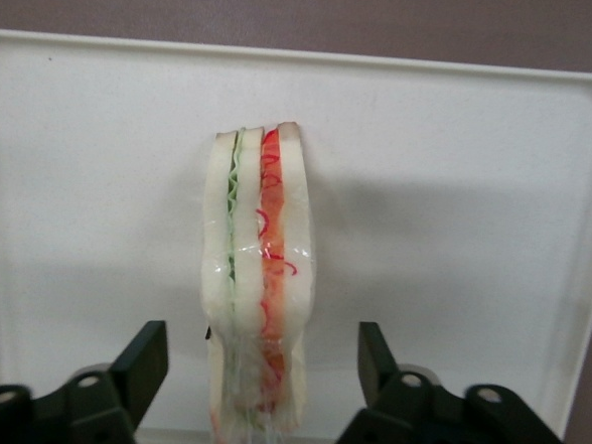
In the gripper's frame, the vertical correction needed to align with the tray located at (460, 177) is 5.8 cm up.
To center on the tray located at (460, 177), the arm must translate right.
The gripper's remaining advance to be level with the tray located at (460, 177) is 7.4 cm.
